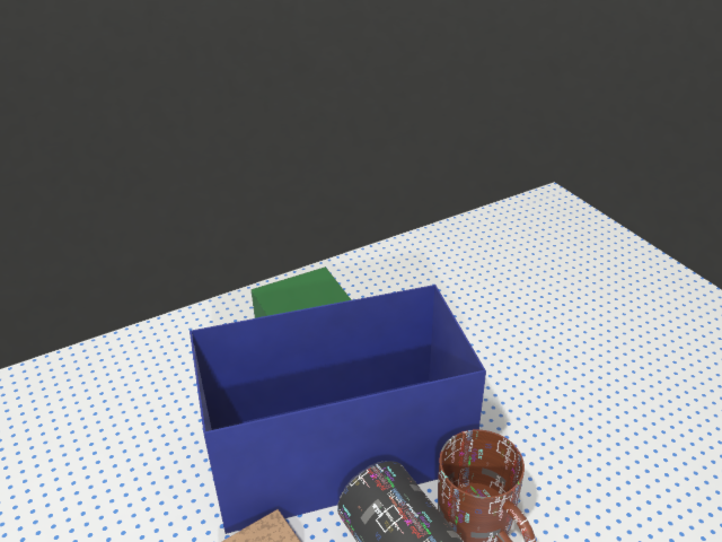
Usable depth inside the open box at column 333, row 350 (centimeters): 14.0
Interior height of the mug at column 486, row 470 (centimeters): 7.5
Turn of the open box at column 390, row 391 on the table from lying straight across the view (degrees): 15
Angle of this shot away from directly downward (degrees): 53
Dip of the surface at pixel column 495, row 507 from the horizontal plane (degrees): 89
